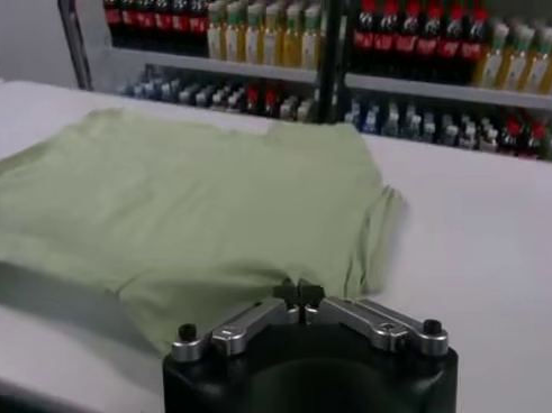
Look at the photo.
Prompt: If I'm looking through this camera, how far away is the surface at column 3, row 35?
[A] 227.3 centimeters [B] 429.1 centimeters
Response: A

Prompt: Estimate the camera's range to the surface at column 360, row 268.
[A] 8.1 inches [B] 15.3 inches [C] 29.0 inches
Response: B

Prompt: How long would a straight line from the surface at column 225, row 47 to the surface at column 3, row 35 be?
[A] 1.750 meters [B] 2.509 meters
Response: A

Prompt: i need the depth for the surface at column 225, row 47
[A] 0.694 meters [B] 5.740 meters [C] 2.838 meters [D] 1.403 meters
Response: D

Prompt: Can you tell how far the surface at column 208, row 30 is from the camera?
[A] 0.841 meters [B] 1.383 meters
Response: B

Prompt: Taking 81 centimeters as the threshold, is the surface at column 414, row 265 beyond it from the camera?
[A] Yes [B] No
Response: B

